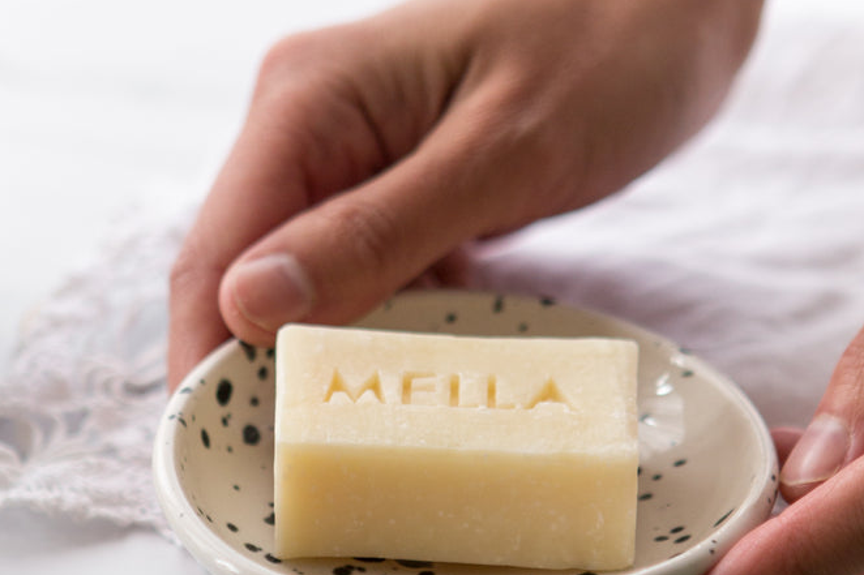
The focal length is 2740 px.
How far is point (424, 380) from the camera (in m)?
0.557
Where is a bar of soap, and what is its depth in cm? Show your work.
Pixel: (456, 446)
Edge pixels: (276, 430), (636, 464)
Span in the image = √((636 - 276)² + (464 - 430)²) = 362 px
Real span ≈ 7.2 cm
Distance from the camera = focal length · real span / span in the image = 2740 · 7.2 / 362 = 54.5 cm
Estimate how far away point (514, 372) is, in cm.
55.8
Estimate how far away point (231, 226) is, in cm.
62.5
